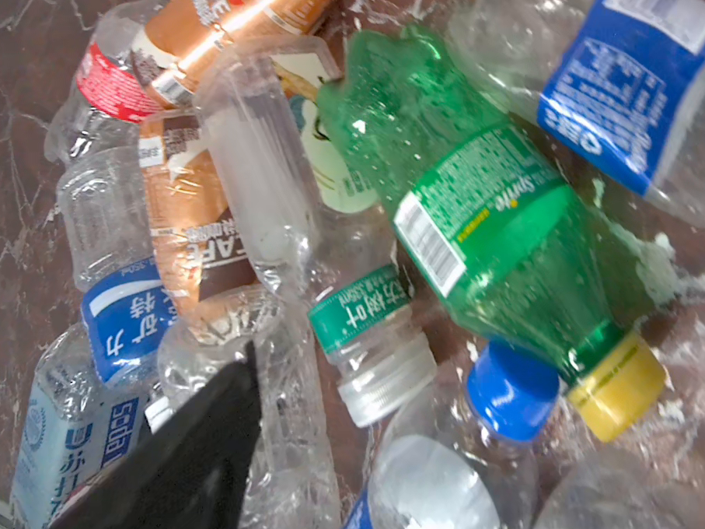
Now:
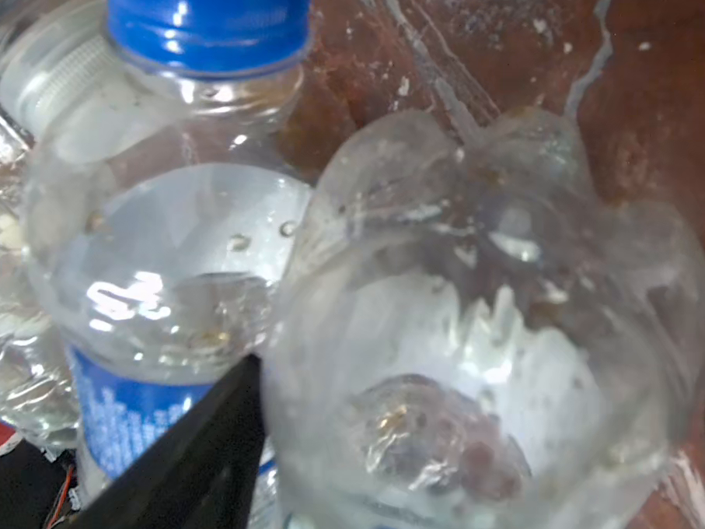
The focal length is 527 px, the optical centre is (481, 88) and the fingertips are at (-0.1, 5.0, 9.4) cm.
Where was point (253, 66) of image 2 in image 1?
[512, 433]
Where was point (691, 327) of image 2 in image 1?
out of view
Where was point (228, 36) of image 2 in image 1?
[512, 420]
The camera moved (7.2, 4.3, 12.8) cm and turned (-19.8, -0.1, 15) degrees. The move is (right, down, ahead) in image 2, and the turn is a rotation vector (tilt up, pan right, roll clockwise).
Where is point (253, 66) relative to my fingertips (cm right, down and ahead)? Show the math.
In image 1: (512, 433)
Lens distortion: small
Corrected for the turn = (512, 433) rotated by (19.8, 0.1, -15) degrees = (563, 199)
Parallax in x = 563 - 253 = 310 px
Pixels from centre = 563 - 481 = 82 px
Depth = (focal length · move right - pixels from centre · move ahead) / parallax = (527 · 7.2 - 82 · 12.8) / 310 = (3794.4 - 1049.6) / 310 = 2744.8 / 310 = 8.9 cm
Right of the camera = (x - centre x) · depth / focal length = (253 - 481) · 8.9 / 527 = -3.9 cm
Down from the camera = (y - centre y) · depth / focal length = (66 - 88) · 8.9 / 527 = -0.4 cm
Offset = (right, down, depth) - fingertips = (-3.9, -0.4, 8.9) - (-0.1, 5.0, 9.4) = (-3.8, -5.4, -0.5) cm
Would closing now pinch that exact spot? no
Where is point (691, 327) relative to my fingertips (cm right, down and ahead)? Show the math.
In image 1: out of view, so can't triangulate
Depth by eye ≈ 9.0 cm
Right of the camera ≈ 3.6 cm
Down from the camera ≈ 3.8 cm
Offset = (right, down, depth) - fingertips = (3.6, 3.8, 9.0) - (-0.1, 5.0, 9.4) = (3.7, -1.2, -0.4) cm
Would closing now pinch that exact spot? maybe
